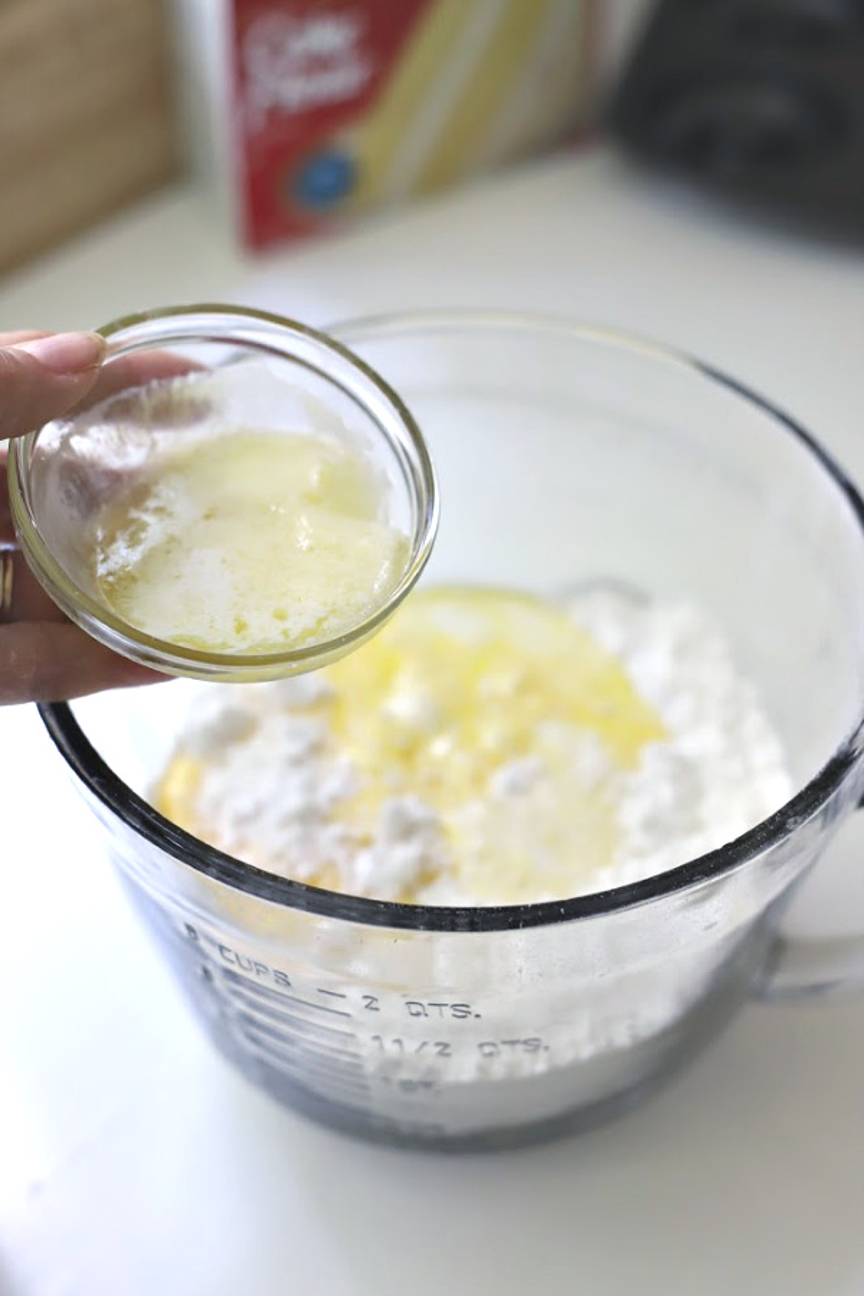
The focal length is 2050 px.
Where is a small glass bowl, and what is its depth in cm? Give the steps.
Location: (236, 395)
Endpoints: (12, 507), (406, 412)
Size in the image = √((406 - 12)² + (507 - 412)²) = 405 px
True size ≈ 8.5 cm
Distance from the camera = focal length × true size / size in the image = 2050 × 8.5 / 405 = 43.0 cm
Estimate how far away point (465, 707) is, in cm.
51.0
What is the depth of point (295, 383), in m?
0.446
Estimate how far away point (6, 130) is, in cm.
60.5
